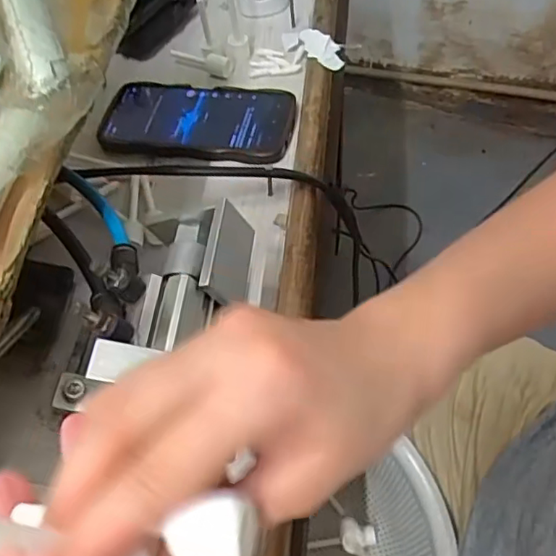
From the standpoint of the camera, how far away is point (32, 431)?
31.1 centimetres

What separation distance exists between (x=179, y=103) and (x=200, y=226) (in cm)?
22.6

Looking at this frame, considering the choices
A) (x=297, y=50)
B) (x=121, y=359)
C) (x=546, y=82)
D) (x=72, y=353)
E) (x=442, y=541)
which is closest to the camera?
(x=121, y=359)

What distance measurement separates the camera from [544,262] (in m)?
0.255

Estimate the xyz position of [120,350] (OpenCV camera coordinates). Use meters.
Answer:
(-0.075, 0.035, 0.274)

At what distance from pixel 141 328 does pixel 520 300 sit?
0.181 meters

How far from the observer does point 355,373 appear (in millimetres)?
179

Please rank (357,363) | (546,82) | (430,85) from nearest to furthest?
(357,363), (546,82), (430,85)

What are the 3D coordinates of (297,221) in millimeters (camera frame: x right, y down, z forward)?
(15, -43, 437)

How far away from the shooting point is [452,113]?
158.5 cm

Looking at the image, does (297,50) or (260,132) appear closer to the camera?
(260,132)

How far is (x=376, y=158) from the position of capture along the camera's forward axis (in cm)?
174.0

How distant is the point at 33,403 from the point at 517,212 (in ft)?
0.903

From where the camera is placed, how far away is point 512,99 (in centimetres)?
147.5

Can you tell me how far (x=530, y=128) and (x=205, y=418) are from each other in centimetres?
156.1

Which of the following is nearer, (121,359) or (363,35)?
(121,359)

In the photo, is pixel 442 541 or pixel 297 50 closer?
pixel 442 541

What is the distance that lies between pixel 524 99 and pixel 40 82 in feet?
4.653

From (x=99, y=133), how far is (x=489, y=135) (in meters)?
1.287

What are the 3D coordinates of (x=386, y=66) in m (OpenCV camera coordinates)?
(0.296, -0.576, 1.564)

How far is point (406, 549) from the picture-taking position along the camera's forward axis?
0.546 meters

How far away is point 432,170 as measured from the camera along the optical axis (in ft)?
4.831

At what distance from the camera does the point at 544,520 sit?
11.22 inches
